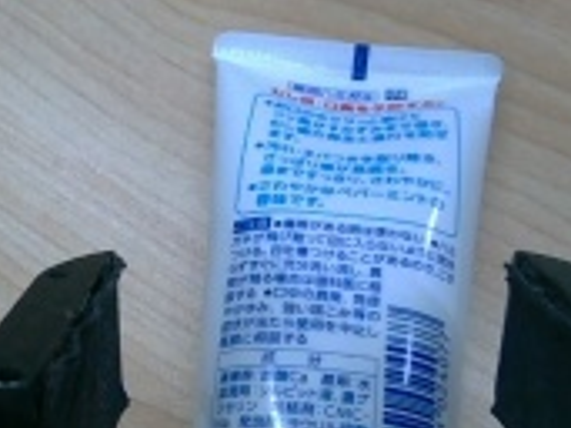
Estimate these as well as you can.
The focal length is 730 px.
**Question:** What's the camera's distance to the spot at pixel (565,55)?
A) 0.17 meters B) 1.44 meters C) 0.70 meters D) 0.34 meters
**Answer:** A

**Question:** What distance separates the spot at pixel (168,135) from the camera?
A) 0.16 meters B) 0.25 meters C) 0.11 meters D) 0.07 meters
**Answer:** A

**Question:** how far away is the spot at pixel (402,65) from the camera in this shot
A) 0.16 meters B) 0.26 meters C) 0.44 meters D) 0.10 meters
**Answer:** A

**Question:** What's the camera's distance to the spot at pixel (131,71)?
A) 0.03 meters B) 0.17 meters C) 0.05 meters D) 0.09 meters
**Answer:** B

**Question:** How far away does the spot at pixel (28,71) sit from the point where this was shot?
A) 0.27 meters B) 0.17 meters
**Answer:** B

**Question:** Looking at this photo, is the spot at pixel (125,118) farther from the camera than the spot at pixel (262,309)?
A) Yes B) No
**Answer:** A

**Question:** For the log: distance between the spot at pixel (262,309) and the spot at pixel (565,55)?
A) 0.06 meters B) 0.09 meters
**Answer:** B

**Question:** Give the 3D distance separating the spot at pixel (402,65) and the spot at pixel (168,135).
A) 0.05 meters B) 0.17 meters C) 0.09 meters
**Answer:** A

